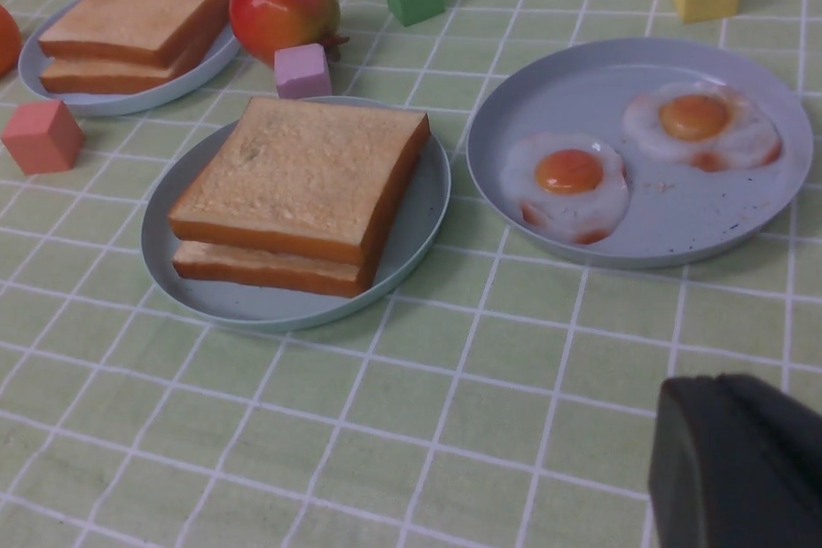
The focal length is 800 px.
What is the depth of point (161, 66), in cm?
59.2
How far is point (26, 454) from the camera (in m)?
0.41
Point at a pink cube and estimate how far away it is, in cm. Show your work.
Position in the image: (41, 137)
Edges: (22, 105), (64, 170)
Span in the image = √((64 - 22)² + (170 - 105)²) = 77 px
Physical span ≈ 5.4 cm
Distance from the camera = focal length · physical span / span in the image = 800 · 5.4 / 77 = 56.1 cm
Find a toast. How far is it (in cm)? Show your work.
Position in the image: (297, 191)
Edges: (208, 162), (405, 191)
Span in the image = √((405 - 208)² + (191 - 162)²) = 199 px
Physical span ≈ 11.5 cm
Distance from the camera = focal length · physical span / span in the image = 800 · 11.5 / 199 = 46.2 cm
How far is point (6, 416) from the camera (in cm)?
42.5
